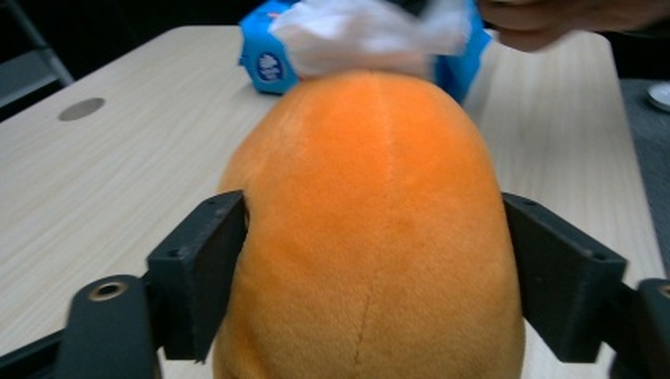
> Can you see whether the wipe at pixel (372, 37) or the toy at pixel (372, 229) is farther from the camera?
The wipe, it's more distant.
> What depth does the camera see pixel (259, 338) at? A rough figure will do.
It's roughly 69 mm from the lens.
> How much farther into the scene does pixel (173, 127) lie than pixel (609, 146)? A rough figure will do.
Estimated 96 mm.
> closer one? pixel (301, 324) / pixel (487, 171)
Pixel (301, 324), I think.
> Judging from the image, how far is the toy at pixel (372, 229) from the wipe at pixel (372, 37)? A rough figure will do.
Close to 75 mm.
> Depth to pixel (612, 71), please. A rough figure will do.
About 295 mm from the camera.
